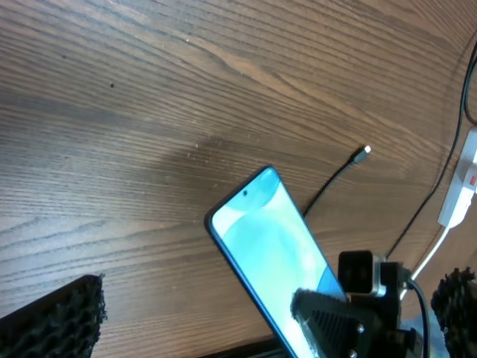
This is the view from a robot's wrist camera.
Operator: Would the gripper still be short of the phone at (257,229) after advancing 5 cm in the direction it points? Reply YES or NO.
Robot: YES
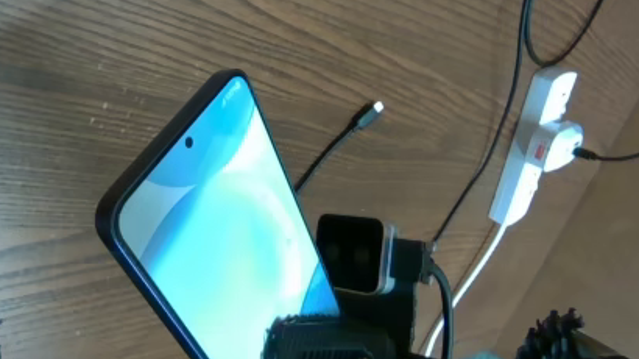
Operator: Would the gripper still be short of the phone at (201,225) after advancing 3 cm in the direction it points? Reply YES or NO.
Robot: YES
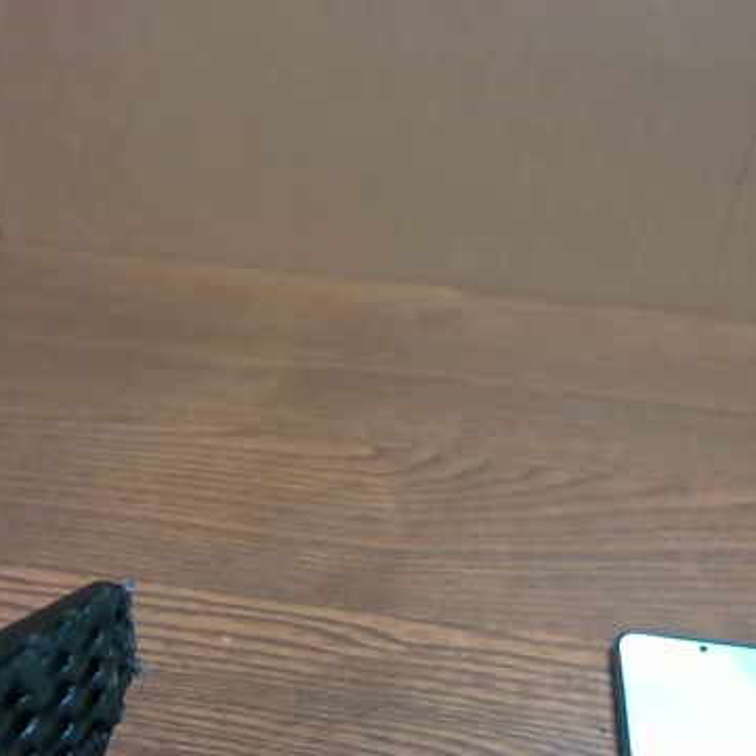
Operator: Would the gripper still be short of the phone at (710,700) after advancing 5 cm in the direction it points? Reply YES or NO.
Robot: YES
